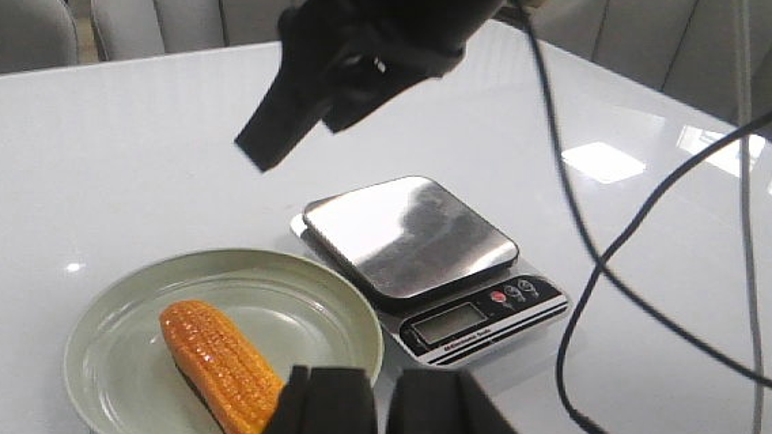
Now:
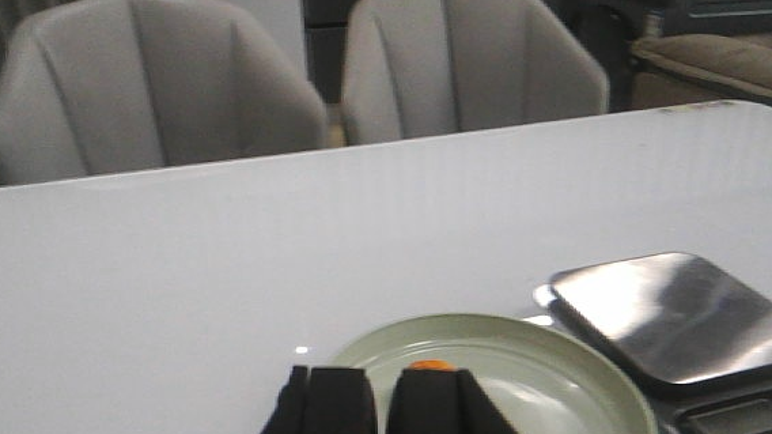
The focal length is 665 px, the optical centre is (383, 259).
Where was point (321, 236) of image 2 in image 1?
[72, 168]
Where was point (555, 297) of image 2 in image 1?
[308, 226]
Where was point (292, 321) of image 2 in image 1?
[45, 266]
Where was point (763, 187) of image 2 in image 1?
[492, 106]
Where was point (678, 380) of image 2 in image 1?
[404, 295]
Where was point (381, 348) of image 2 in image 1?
[140, 290]
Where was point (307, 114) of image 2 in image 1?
[49, 21]
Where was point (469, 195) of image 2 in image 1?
[232, 118]
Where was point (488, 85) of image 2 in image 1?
out of view
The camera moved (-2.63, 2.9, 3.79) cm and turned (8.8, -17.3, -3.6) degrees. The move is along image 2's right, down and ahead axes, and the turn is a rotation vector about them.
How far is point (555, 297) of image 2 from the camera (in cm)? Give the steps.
Same point in image 1: (308, 226)
Lens distortion: small
With the camera's turn undone = (308, 226) rotated by (-8.8, 17.3, 3.6) degrees = (510, 331)
Shift in x = 510 − 555 = -45 px
Pixels from centre = 510 − 383 = 127 px
Depth = (focal length × move right − pixels from centre × move ahead) / shift = (665 × (-2.63) − 127 × 3.79) / (-45) = (-1748.95 − 481.33) / (-45) = -2230.28 / (-45) = 49.6 cm
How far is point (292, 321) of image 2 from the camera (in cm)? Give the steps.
Same point in image 1: (45, 266)
Lens distortion: small
With the camera's turn undone = (45, 266) rotated by (-8.8, 17.3, 3.6) degrees = (265, 351)
Shift in y = 351 − 321 = 30 px
Pixels from centre = 351 − 259 = 92 px
Depth = (focal length × move down − pixels from centre × move ahead) / shift = (665 × 2.9 − 92 × 3.79) / 30 = (1928.5 − 348.68) / 30 = 1579.82 / 30 = 52.7 cm
